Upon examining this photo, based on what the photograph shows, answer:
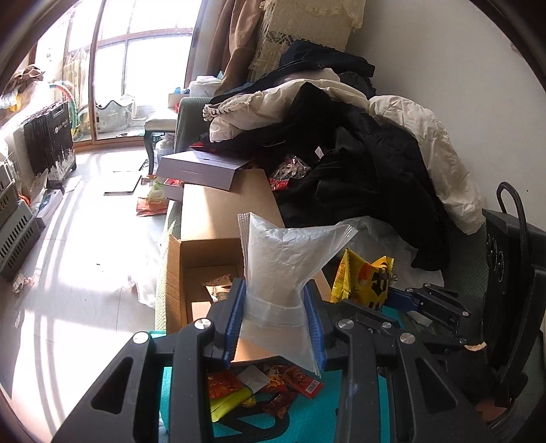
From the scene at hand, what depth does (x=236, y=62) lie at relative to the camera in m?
0.825

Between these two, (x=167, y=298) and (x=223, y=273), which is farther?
(x=223, y=273)

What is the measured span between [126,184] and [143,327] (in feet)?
3.245

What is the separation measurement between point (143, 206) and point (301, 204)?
97.1cm

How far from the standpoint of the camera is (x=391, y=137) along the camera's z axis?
0.417m

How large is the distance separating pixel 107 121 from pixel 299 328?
2655 millimetres

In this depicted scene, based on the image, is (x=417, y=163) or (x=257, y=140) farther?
(x=257, y=140)

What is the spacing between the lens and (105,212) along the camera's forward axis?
948 mm

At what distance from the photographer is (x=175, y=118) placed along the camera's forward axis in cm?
98.5

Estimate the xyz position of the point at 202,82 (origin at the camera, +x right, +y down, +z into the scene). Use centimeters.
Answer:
(-39.0, -82.3, 90.2)

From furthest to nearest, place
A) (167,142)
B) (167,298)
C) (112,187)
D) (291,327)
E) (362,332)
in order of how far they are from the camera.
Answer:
(167,142), (112,187), (167,298), (291,327), (362,332)

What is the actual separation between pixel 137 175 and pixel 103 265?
0.761m

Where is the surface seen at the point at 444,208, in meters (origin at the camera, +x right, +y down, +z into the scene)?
(0.409, -0.053, 0.370)

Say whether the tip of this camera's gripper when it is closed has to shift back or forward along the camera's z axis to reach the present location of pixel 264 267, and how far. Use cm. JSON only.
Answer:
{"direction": "back", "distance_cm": 2.6}

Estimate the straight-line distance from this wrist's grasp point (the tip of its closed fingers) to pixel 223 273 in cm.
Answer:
33.9

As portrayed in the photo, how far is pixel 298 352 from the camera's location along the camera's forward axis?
0.101 m

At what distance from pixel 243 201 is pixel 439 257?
19.84 inches

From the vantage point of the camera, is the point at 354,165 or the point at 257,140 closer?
the point at 354,165

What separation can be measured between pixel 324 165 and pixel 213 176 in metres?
0.267

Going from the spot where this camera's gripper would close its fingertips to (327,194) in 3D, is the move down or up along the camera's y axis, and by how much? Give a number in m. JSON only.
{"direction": "up", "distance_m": 0.109}

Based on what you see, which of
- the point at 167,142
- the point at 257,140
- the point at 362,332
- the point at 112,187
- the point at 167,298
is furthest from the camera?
the point at 167,142

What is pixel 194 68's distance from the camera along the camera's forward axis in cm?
115.1

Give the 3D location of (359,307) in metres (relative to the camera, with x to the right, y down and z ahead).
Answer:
(0.064, 0.056, 0.137)

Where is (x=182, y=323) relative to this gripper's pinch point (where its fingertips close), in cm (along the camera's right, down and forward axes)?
(-13.7, 10.8, 14.6)

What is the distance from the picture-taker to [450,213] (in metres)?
0.362

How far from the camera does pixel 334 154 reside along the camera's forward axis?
1.308 ft

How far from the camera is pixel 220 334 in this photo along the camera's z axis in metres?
0.072
